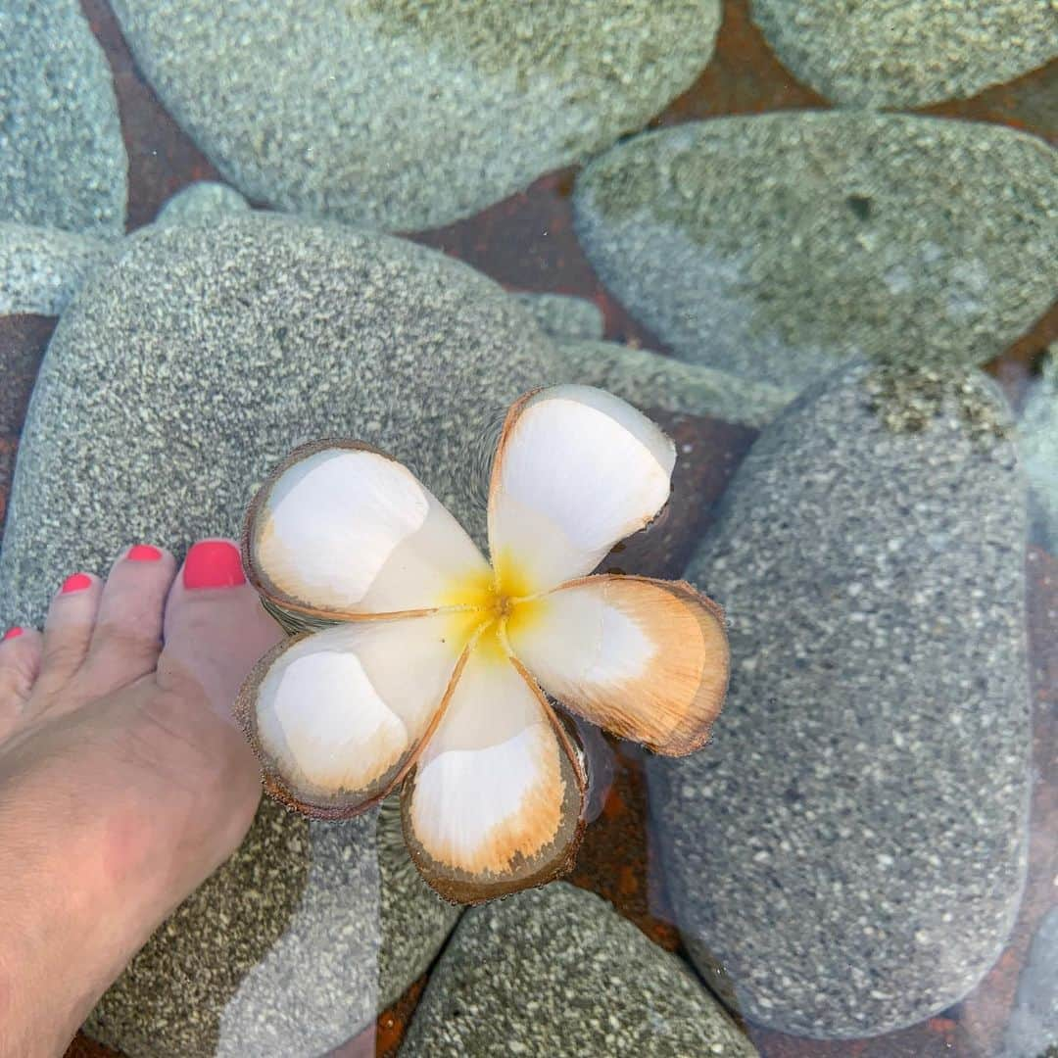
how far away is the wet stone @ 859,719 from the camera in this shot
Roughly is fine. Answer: Looks like 0.39 m.
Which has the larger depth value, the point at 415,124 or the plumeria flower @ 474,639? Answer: the point at 415,124
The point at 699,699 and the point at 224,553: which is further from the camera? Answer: The point at 224,553 is the farther one.
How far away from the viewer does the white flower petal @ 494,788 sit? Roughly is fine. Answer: 0.28 m, roughly.
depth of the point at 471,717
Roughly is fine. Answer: It's roughly 0.28 m from the lens.
